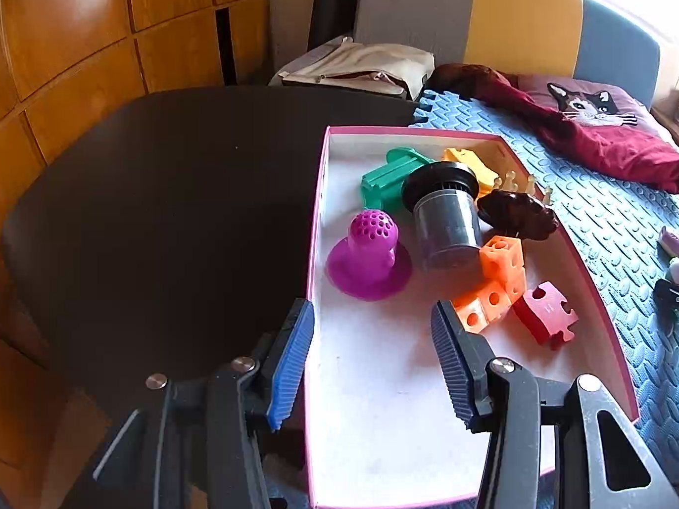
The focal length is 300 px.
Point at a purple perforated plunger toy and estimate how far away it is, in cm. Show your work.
Position in the image: (369, 265)
Edge pixels: (349, 295), (397, 227)
Size in the image = √((397 − 349)² + (295 − 227)²) = 83 px
Actual size ≈ 5.4 cm
Distance from the camera = focal length × actual size / size in the image = 300 × 5.4 / 83 = 19.5 cm
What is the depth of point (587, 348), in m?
0.158
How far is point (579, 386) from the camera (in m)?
0.060
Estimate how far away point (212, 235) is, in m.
0.246
